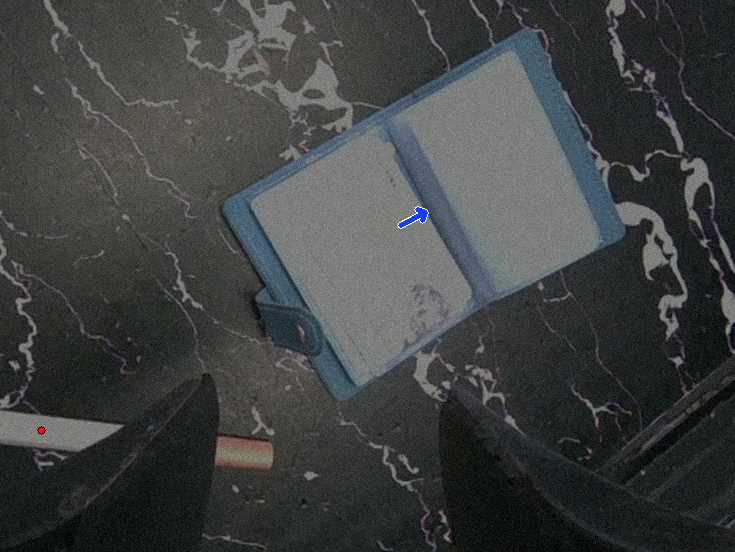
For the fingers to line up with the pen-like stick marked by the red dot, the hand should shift 0.114 m left.
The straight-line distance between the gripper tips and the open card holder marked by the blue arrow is 0.175 m.
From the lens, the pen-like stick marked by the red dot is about 0.270 m away.
